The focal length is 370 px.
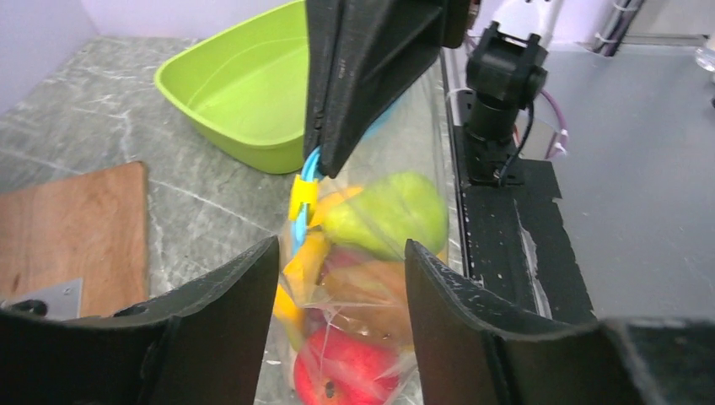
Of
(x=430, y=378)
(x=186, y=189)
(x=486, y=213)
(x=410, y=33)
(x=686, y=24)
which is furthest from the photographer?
(x=686, y=24)

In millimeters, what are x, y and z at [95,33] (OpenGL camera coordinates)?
(-540, 355, -744)

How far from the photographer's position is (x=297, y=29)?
2.176 feet

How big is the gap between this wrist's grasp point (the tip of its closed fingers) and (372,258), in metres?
0.09

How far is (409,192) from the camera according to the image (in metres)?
0.25

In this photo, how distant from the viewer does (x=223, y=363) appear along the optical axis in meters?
0.09

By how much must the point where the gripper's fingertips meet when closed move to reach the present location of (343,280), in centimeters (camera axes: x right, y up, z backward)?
(-0.2, -3.2, -8.8)

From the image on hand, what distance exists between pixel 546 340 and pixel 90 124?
0.69m

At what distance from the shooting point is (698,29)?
0.71 m

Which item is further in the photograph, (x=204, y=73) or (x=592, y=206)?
(x=204, y=73)

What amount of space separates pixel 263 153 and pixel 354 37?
0.33m

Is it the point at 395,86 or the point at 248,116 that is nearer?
the point at 395,86

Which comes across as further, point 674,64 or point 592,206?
point 674,64

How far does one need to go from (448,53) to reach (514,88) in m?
0.31

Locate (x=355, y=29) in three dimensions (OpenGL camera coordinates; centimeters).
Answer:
(0.0, 5.9, -12.1)

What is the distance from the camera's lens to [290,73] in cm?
63.7

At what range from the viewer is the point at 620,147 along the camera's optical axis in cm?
50.6

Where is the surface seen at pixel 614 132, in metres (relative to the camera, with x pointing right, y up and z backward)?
(0.377, 0.105, -0.527)

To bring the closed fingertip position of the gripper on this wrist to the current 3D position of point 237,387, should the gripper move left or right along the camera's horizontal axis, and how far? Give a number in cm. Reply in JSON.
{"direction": "left", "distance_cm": 2.6}

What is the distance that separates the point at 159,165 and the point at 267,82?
23.0 cm

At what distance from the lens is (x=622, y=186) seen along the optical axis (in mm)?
461

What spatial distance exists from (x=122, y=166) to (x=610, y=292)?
0.60 m

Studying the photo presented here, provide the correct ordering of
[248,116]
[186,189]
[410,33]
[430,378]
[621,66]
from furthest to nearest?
1. [621,66]
2. [248,116]
3. [186,189]
4. [410,33]
5. [430,378]

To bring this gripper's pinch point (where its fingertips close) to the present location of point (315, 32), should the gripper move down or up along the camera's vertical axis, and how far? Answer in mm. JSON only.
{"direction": "up", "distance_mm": 77}

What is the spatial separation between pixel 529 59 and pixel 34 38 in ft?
2.61

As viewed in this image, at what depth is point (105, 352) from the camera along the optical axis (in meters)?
0.05

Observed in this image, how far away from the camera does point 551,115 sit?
55.3 centimetres
